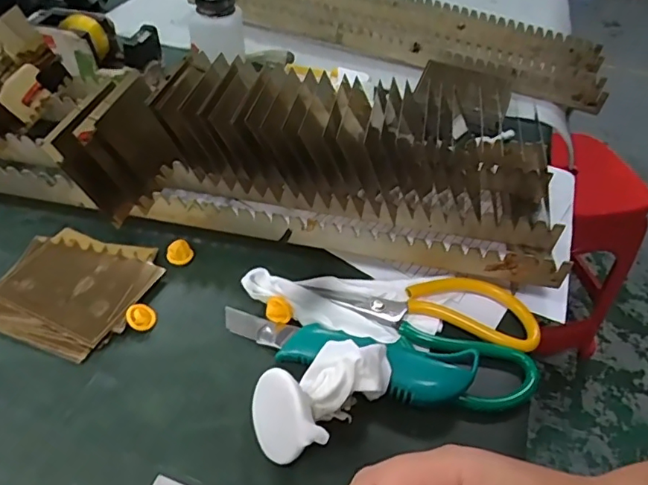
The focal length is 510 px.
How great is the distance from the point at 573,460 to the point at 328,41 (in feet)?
3.179

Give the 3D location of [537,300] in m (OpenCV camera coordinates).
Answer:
(0.171, 0.047, 0.412)

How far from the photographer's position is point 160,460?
0.306m

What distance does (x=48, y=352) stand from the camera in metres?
0.351

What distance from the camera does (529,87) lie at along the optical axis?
615 millimetres

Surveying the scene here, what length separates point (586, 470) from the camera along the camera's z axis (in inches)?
42.32

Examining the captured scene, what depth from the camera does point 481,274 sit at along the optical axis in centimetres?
40.1

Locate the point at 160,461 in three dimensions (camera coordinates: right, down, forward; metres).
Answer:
(-0.097, 0.130, 0.305)

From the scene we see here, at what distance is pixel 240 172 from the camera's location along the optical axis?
1.342ft

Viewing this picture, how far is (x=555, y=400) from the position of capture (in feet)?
3.809

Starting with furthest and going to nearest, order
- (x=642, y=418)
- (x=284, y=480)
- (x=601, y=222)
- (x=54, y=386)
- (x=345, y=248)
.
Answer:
(x=642, y=418) > (x=601, y=222) > (x=345, y=248) > (x=54, y=386) > (x=284, y=480)

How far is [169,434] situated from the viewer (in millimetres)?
316

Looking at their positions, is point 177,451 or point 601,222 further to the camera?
point 601,222

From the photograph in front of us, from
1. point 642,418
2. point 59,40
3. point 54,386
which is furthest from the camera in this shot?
point 642,418

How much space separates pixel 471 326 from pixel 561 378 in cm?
95.4

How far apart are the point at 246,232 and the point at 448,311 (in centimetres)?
16.9

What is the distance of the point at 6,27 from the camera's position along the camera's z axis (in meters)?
0.609

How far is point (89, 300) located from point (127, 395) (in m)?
0.082

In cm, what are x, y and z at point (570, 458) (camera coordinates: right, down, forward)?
(51.5, 45.2, 107.4)

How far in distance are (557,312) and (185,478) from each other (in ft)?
0.991

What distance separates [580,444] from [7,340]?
1.127m

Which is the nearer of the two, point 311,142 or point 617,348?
point 311,142

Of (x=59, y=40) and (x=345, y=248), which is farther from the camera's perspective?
(x=59, y=40)
